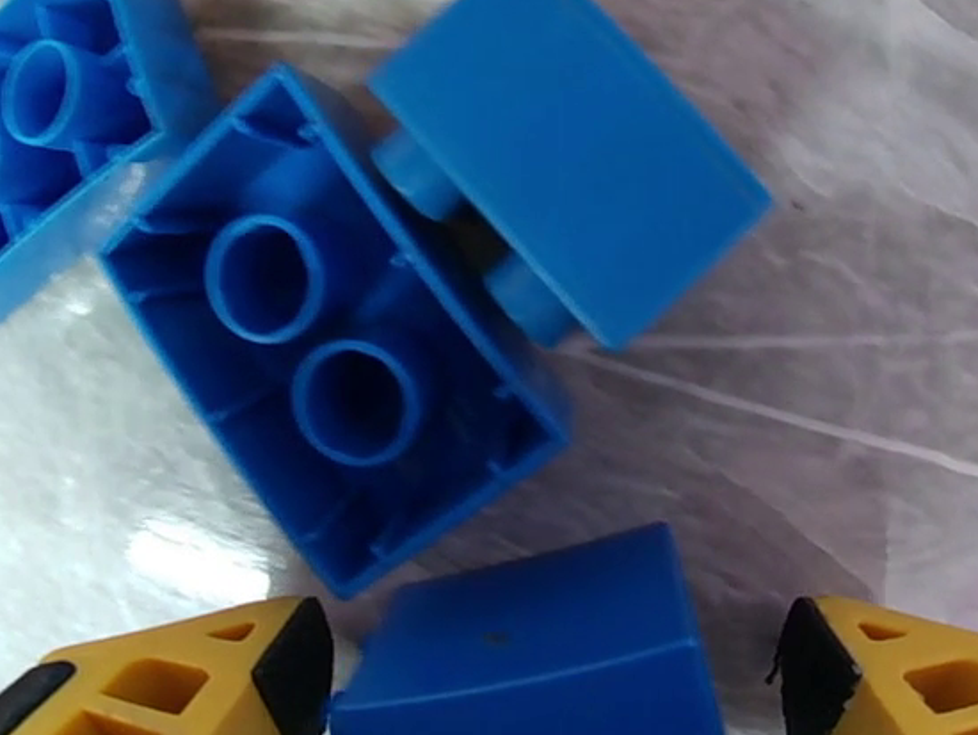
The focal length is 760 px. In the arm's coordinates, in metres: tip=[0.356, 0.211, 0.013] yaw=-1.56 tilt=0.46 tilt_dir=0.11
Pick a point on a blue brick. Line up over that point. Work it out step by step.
Blue brick: at (340, 349)
Where the gripper would land: (565, 640)
Gap right in the picture ≈ -0.022 m
Gap up in the picture ≈ 0.041 m
Picture right, in the arm's axes = (cos(yaw), sin(yaw)) = (cos(-1.56), sin(-1.56)) = (0.011, -1.000)
Picture up, in the arm's axes = (-sin(yaw), cos(yaw)) = (1.000, 0.011)
Move = gap right × picture right + gap up × picture up = -0.022 × (0.011, -1.000) + 0.041 × (1.000, 0.011) = (0.041, 0.022) m
Goal = tip + move = (0.356, 0.211) + (0.041, 0.022) = (0.397, 0.233) m
Length of the move = √(0.041² + 0.022²) = 0.047 m
Already lined up (within 0.02 m)? 0.047 ≥ 0.02, so no
